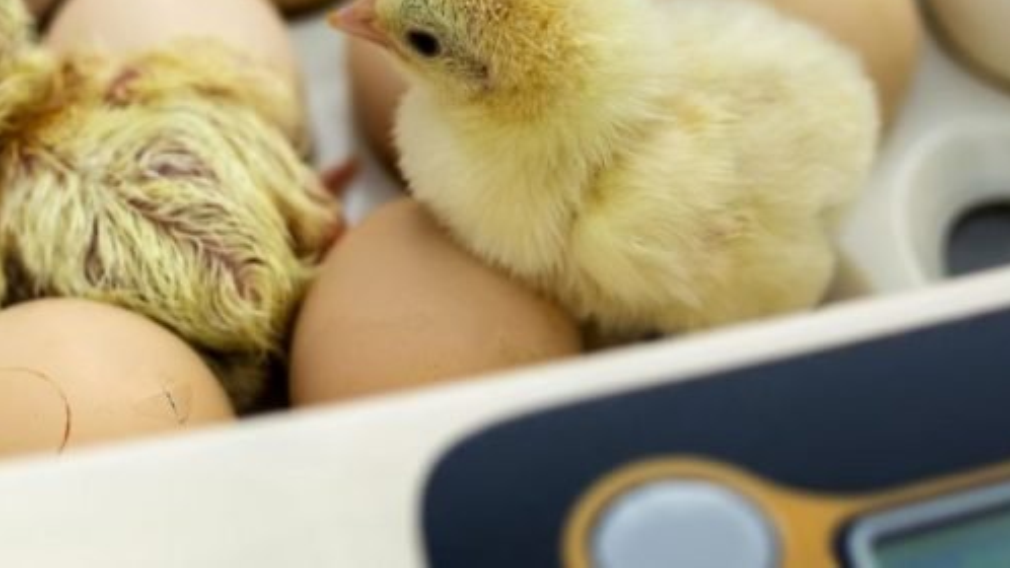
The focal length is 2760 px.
**Question:** Work out how far the brown egg located at x=61, y=384 is from the yellow chick located at x=619, y=132. (in inches)
**Answer:** Around 3.5 in

**Question:** Depth check: which is nearer the camera, the surface at x=982, y=193 or the brown egg located at x=61, y=384?
**Answer:** The brown egg located at x=61, y=384

**Question:** Taking the surface at x=658, y=364 as the reference, how far behind it is the yellow chick located at x=619, y=132 in depth, in inches?
**Answer:** Around 2.9 in

**Question:** I need to know: is the surface at x=51, y=153 over 10 in from the camera? Write 1 for yes and 0 for no.
**Answer:** 1

**Question:** Using depth, how far is the surface at x=51, y=153 from the surface at x=658, y=364, in inches?
**Answer:** Around 5.1 in

**Question:** Is the surface at x=980, y=205 less than 33 in out from the lens? Write 1 for yes and 0 for no.
**Answer:** 1

